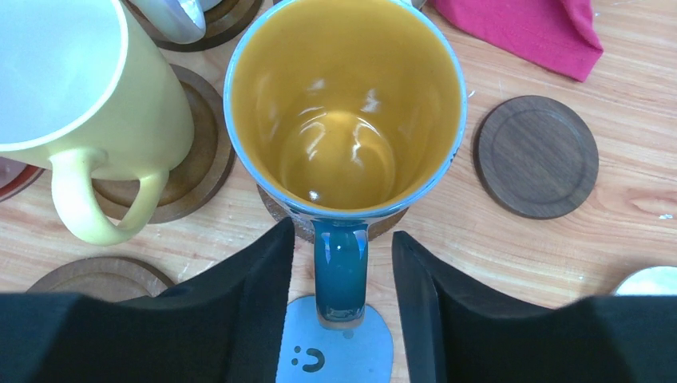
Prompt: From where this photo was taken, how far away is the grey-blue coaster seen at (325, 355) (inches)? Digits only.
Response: 9

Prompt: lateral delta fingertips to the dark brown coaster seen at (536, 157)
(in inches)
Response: right: 5

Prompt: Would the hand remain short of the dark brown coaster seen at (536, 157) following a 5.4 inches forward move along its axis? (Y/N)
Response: N

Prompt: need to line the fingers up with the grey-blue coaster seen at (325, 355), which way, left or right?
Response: left

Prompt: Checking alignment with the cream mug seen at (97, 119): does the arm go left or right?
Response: left

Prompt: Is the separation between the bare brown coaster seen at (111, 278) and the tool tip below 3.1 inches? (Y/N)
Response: N

